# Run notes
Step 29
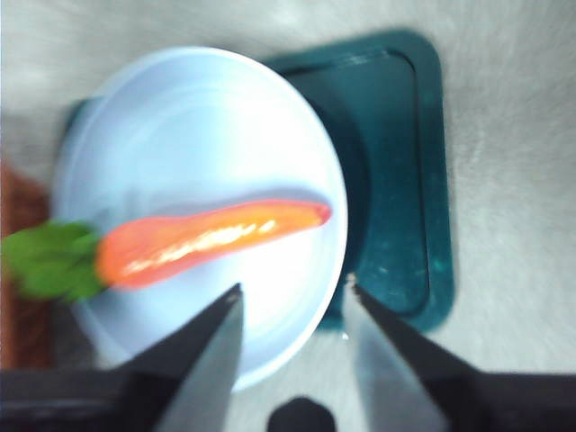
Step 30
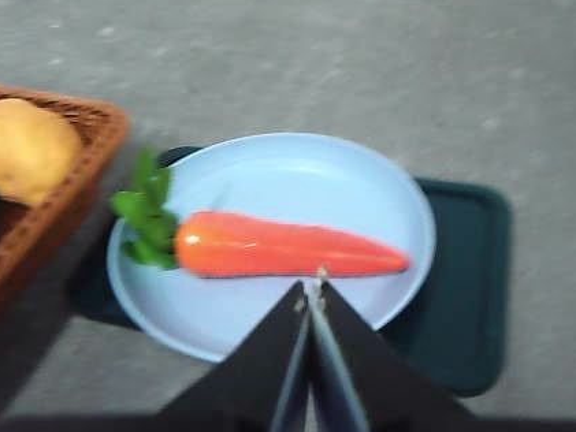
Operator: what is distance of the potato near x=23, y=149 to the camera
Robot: Close to 0.393m.
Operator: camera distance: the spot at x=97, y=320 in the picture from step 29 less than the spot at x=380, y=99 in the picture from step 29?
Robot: No.
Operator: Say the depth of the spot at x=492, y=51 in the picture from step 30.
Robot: 0.577m.
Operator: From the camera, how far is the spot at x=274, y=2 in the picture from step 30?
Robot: About 0.681m from the camera.
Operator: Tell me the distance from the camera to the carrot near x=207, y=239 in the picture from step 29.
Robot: 0.223m from the camera.
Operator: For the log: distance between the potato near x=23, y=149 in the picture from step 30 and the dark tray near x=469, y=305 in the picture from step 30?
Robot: approx 0.291m
